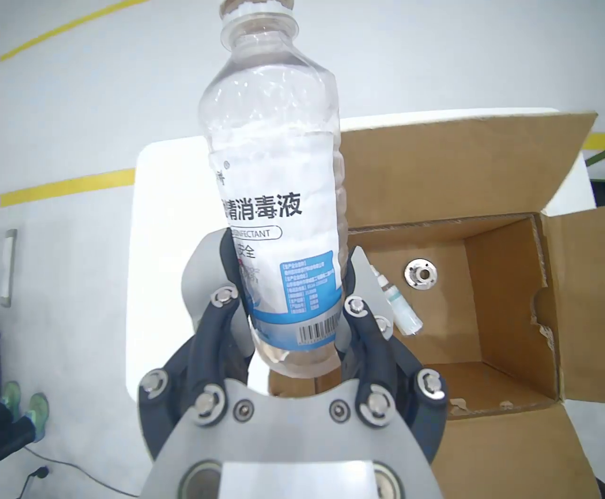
Quick sanity check: the spot at (497, 35) more than 20 inches out from the camera? Yep
Quick sanity check: the spot at (83, 382) more than 20 inches out from the camera? Yep
Quick sanity check: the spot at (113, 451) more than 20 inches out from the camera? Yep
Quick sanity check: the spot at (477, 288) more than 30 inches out from the camera? Nope
Quick sanity check: the spot at (105, 251) more than 20 inches out from the camera? Yep
Quick sanity check: the spot at (167, 47) more than 20 inches out from the camera? Yep
